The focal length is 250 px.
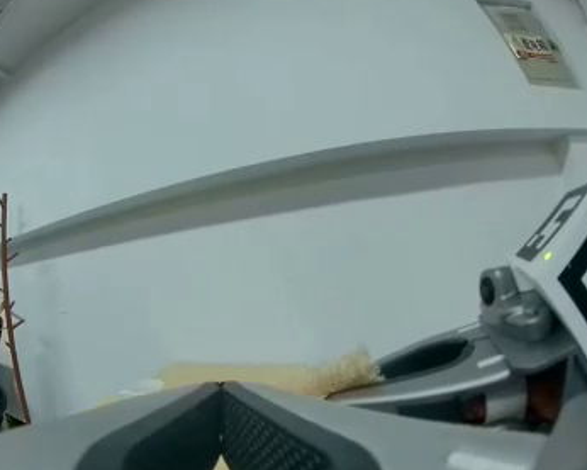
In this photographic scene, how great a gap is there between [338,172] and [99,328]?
131.4cm

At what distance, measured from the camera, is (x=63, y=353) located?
95.3 cm

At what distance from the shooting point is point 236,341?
0.94 metres

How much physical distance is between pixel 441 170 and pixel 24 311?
2346mm

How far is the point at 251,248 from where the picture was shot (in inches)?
38.44

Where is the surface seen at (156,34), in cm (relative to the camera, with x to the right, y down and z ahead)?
(-59.5, -102.2, 96.5)

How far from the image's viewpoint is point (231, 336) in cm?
94.6

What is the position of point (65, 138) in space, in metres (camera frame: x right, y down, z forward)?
(-1.141, -0.546, 0.940)

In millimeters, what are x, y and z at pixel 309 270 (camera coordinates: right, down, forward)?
(61, 130, 959)

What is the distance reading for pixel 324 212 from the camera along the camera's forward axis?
0.98 metres

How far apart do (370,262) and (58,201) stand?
4.694 ft

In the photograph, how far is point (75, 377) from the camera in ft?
3.07

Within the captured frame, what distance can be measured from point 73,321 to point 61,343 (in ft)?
0.63

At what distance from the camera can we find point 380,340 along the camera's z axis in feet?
3.03

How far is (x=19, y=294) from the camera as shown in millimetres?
1000

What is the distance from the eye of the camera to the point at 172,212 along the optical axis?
1008 millimetres

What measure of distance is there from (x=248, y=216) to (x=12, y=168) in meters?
1.58

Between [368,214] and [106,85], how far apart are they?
1.36m
